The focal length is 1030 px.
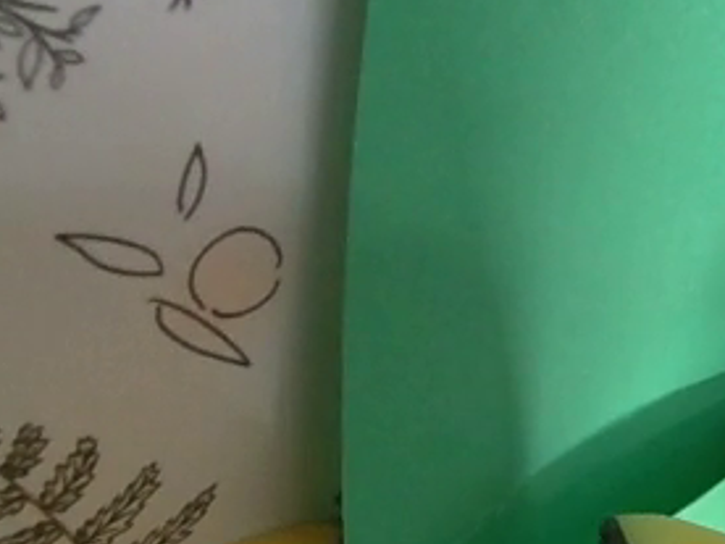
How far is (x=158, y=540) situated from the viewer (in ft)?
0.272

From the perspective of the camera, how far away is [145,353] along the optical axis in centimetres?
7.4

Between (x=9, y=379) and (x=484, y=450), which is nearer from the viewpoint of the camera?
(x=9, y=379)

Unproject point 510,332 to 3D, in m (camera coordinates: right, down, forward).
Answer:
(0.013, 0.005, 0.089)

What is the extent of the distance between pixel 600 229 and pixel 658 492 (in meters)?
0.038

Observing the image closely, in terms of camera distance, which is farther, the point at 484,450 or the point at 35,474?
the point at 484,450

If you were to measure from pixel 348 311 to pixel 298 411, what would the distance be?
0.41 inches

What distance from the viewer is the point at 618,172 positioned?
0.289 ft

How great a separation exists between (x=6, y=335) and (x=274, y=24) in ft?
0.085

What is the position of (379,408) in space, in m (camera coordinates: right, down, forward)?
(0.002, 0.011, 0.085)

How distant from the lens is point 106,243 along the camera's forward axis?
0.068 metres

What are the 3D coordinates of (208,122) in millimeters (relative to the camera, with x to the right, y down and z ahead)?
(-10, -10, 68)

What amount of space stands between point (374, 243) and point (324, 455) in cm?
2.2

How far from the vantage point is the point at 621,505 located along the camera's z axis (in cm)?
11.0

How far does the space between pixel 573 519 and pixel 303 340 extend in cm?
4.2

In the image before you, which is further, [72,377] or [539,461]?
[539,461]

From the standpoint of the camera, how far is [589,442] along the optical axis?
0.344 ft

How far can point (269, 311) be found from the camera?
78 mm

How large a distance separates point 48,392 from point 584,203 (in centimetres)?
4.5

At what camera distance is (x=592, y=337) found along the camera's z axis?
97 millimetres

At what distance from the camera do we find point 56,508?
0.076 m
